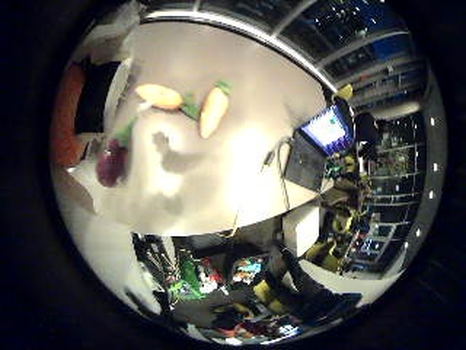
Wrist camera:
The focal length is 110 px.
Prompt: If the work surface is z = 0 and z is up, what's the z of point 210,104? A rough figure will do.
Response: It's 5 cm up.

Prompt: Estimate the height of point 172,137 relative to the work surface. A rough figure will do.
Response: Its height is 0 cm.

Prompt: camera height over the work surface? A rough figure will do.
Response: It's 35 cm up.

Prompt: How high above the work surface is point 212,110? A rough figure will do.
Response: It's 5 cm up.

